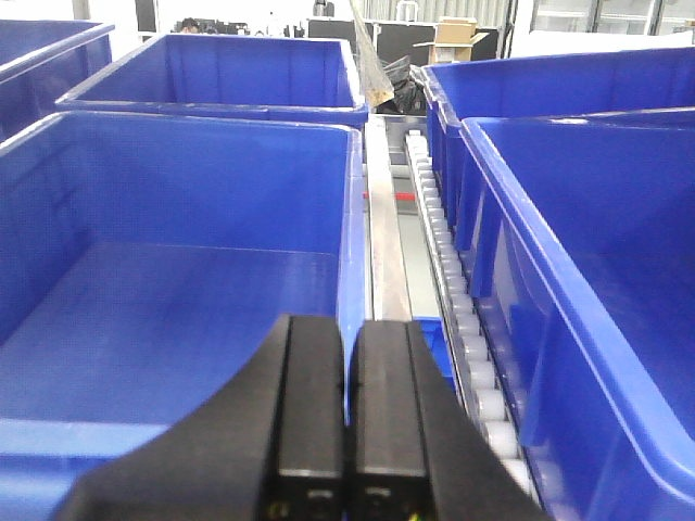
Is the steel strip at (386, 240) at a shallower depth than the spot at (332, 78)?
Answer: Yes
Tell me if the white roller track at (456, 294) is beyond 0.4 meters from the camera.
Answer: Yes
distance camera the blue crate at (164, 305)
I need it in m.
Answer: About 0.550 meters
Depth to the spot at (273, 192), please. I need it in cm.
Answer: About 60.9 centimeters
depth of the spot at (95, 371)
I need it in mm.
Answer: About 466 millimeters
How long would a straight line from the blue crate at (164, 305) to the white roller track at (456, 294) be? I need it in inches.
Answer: About 12.6 inches
